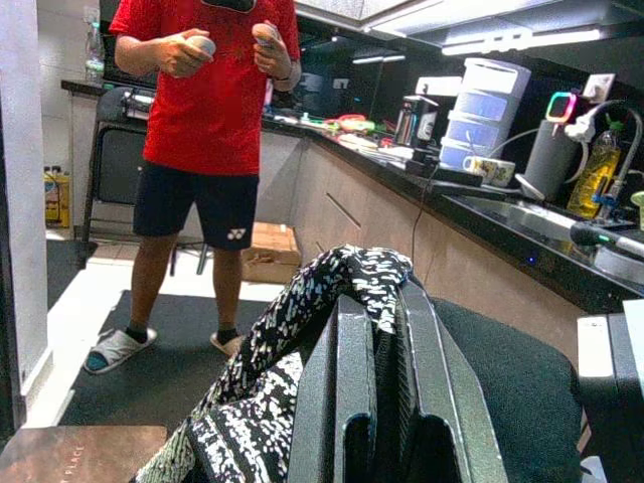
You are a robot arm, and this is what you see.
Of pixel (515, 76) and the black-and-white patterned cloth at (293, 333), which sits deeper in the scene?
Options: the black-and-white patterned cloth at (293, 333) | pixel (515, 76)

pixel (515, 76)

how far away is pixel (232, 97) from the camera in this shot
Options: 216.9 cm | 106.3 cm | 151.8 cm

106.3 cm

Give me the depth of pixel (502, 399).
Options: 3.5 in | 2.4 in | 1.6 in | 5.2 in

3.5 in

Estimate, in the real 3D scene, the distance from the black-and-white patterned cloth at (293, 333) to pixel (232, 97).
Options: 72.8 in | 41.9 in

41.9 in

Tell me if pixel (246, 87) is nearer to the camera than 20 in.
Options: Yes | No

No

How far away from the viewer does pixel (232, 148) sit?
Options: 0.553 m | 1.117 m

1.117 m

